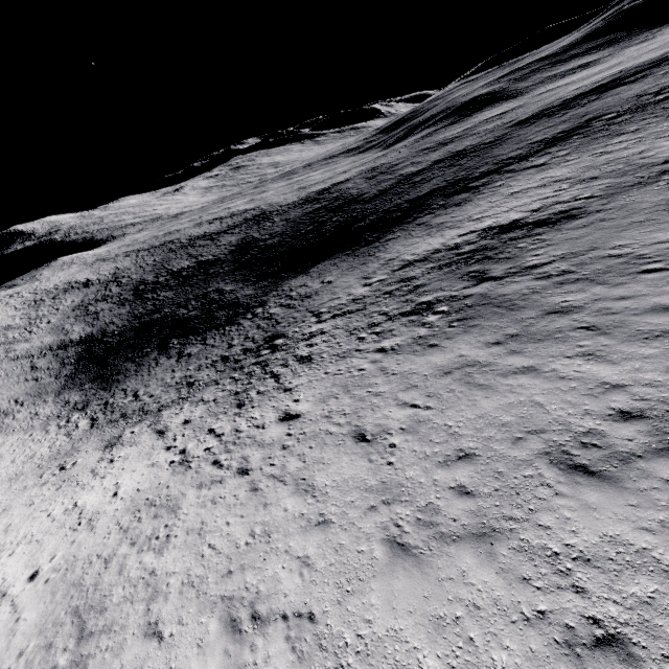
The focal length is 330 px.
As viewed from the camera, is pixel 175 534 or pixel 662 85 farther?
pixel 662 85

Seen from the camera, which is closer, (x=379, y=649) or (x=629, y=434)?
(x=379, y=649)

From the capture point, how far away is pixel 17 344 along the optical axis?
5603cm

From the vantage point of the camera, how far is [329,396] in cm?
1513

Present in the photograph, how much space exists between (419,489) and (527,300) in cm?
988

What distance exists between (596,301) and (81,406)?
48.2 meters

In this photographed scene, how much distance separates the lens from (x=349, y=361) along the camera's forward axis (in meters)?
17.5

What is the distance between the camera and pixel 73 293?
72188 mm

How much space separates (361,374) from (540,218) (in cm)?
1587

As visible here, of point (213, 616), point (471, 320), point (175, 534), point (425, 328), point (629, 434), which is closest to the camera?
point (629, 434)

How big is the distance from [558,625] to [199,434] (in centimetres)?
1764

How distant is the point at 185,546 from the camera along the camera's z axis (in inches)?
416

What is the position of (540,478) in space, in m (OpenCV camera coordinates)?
(4.53, 3.15, 7.33)

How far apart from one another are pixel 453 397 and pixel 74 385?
5115 centimetres

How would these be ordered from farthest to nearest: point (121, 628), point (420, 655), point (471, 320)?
point (471, 320) > point (121, 628) > point (420, 655)

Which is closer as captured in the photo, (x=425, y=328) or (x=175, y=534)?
(x=175, y=534)

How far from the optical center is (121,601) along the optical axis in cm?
951

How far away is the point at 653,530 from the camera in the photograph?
5.66m

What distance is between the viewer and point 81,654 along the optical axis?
8414 mm

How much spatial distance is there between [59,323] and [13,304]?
76.2 feet

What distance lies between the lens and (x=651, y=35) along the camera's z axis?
73.1 meters

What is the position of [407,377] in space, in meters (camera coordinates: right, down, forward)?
(2.92, 1.74, 13.44)

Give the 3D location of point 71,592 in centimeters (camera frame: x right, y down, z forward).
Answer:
(-854, 837, 1087)
